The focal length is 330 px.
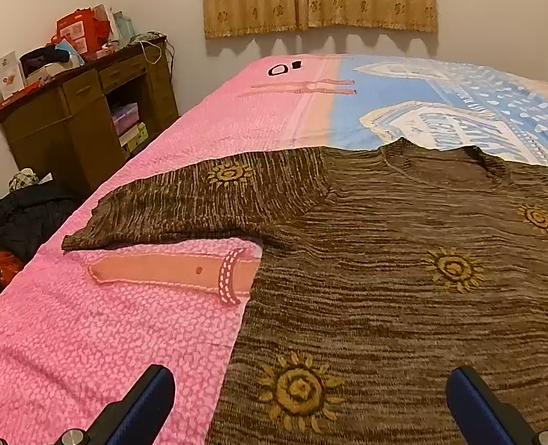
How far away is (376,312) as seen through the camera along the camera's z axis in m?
0.200

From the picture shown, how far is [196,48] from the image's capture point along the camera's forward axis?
2.008m

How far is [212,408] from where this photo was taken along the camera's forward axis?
0.167m

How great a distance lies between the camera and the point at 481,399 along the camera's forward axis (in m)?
0.067

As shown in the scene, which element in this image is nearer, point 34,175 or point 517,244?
point 517,244

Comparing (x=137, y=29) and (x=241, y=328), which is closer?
(x=241, y=328)

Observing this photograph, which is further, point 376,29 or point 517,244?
point 376,29

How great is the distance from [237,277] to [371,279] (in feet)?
0.325

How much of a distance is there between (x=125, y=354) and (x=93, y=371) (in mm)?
29

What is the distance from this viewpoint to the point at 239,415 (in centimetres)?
15.9

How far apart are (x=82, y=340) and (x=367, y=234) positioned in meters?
0.243

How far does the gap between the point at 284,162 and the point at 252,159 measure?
0.119 feet

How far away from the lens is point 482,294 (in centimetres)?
19.6

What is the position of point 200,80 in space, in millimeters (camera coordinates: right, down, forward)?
(-534, -1013, 2149)

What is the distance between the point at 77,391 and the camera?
17.6 centimetres

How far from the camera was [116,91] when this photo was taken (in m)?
1.722

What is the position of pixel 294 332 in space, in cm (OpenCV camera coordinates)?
(1.2, 6.8, 19.8)

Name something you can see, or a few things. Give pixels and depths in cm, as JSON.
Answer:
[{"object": "cluttered wooden desk", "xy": [92, 119], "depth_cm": 139.6}]
